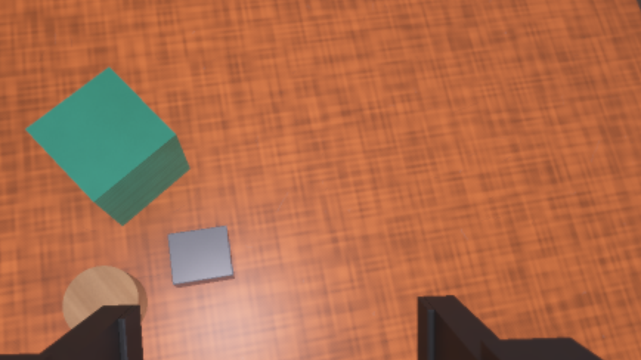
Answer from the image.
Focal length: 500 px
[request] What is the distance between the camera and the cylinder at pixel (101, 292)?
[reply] 245 mm
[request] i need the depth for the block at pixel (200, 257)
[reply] 261 mm
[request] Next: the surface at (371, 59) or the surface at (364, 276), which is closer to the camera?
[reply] The surface at (364, 276)
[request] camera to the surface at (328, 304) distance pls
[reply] 276 mm
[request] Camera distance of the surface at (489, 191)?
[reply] 309 mm
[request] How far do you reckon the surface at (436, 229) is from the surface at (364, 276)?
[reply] 53 mm
